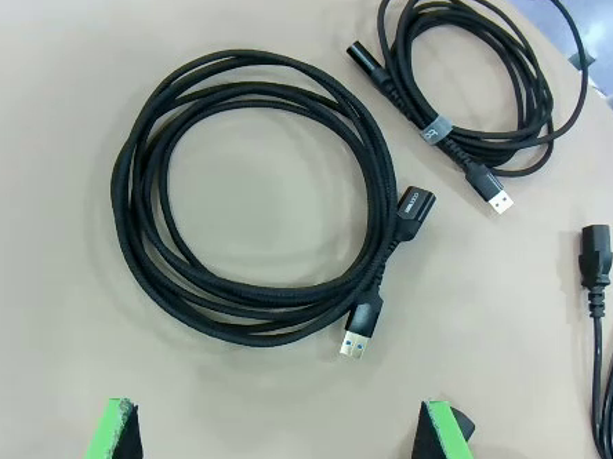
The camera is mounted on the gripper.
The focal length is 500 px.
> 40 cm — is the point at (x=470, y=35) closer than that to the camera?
yes
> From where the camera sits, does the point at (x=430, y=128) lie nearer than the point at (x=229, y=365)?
no
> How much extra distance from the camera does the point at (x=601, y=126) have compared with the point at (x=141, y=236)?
By about 10.2 cm.
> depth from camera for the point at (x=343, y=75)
I'd say 29.3 cm.
